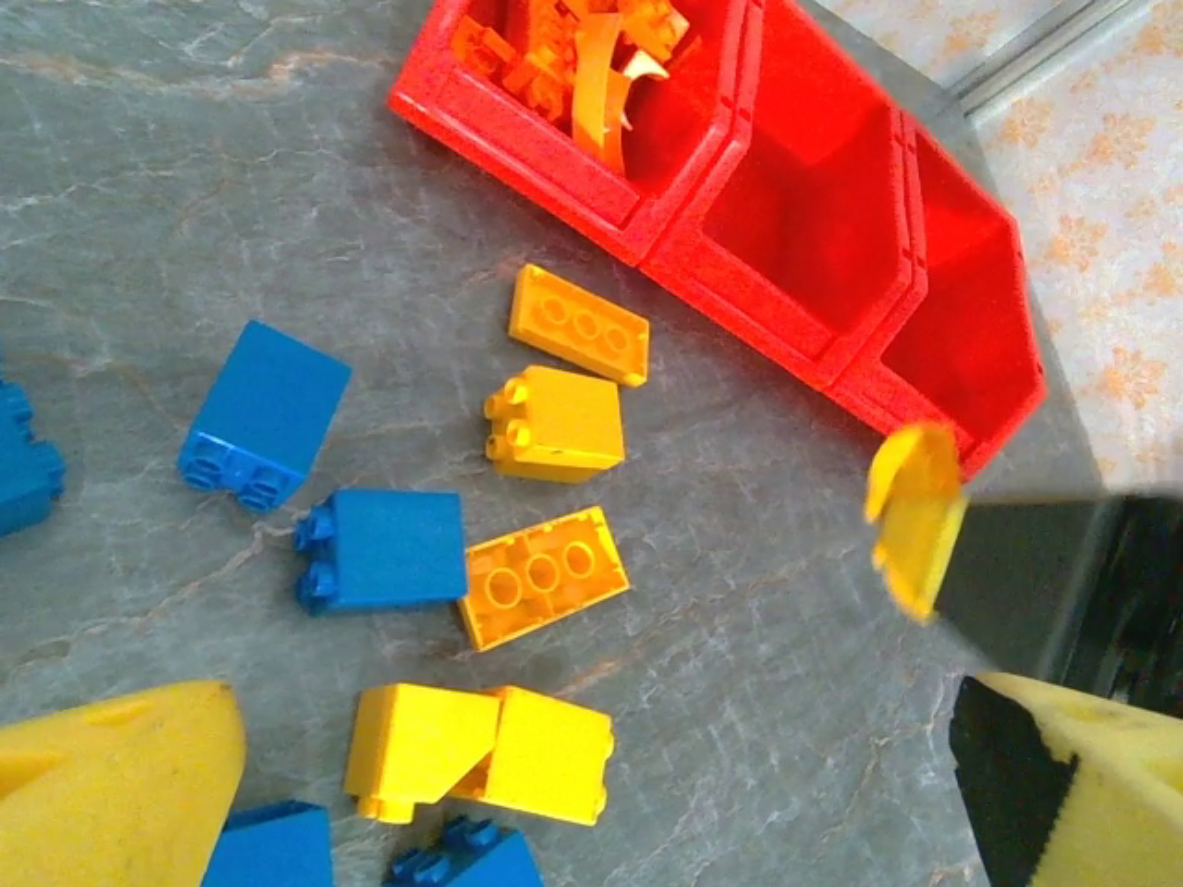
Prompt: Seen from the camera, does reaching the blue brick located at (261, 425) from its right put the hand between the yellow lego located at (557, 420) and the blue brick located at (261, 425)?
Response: Yes

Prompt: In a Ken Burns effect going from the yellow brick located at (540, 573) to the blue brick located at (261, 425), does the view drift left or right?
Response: Left

